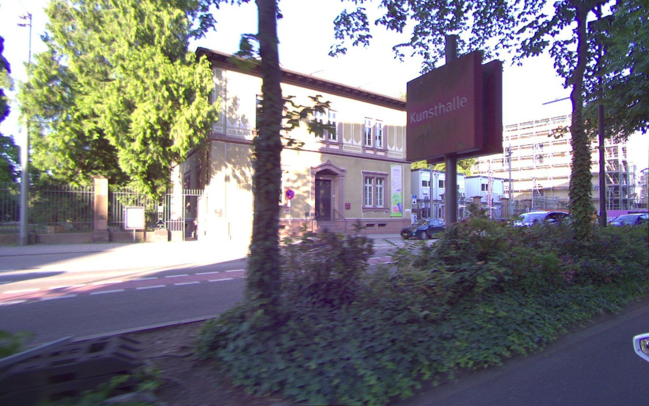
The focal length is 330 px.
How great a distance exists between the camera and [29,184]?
51.0 ft

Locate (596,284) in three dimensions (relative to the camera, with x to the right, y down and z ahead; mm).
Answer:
(4410, 1239, 5451)

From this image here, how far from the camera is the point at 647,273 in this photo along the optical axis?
21.1 feet

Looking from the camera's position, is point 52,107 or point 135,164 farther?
point 135,164

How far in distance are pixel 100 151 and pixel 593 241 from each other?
20476mm

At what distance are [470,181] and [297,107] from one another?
38045 mm

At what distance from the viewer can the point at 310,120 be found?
124 inches

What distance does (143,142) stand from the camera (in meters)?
16.0

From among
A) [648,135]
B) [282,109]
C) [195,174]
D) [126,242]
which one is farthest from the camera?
[195,174]

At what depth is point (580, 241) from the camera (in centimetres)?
585

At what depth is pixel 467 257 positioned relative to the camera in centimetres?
444

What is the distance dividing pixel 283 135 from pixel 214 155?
17.6m

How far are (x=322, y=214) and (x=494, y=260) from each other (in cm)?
1990

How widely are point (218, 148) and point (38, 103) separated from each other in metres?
8.02

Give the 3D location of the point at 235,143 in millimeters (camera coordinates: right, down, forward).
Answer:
(-5522, -3580, 20038)

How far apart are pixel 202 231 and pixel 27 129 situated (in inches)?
356

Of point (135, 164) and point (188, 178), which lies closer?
point (135, 164)

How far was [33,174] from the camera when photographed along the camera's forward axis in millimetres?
15422

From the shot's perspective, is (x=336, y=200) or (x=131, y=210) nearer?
(x=131, y=210)

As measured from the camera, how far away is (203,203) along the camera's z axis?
20439 millimetres

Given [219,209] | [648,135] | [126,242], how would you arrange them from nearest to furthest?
[648,135] < [126,242] < [219,209]

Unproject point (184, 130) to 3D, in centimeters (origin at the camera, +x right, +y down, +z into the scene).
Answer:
(-622, -315, 1452)

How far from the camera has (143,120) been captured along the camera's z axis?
14036mm
